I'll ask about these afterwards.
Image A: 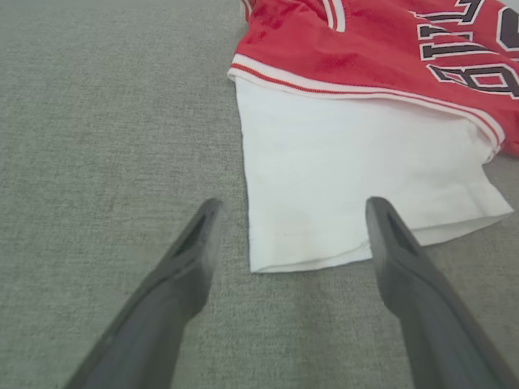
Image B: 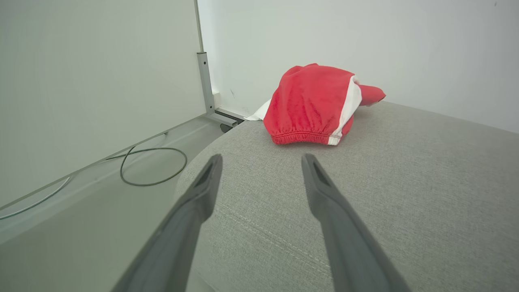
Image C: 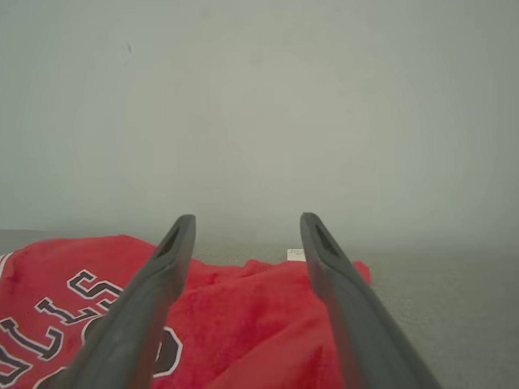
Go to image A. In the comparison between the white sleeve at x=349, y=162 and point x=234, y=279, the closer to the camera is point x=234, y=279.
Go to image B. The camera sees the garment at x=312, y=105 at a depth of 0.301 m.
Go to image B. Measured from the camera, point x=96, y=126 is 0.626 m away.
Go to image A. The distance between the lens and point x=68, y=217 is 0.151 m.
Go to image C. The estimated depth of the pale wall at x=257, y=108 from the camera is 0.409 m.
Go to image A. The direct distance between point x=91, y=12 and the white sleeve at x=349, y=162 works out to 0.230 m.
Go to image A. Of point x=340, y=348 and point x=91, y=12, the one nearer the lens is point x=340, y=348.
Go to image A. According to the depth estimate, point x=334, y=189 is 0.163 m from the camera.
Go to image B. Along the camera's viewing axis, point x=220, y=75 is 1.002 m out.
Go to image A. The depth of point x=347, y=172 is 0.169 m.
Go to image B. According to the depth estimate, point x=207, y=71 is 0.893 m from the camera.
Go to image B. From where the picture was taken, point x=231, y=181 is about 0.282 m away.
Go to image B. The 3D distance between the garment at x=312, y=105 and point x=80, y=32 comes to 0.681 m.
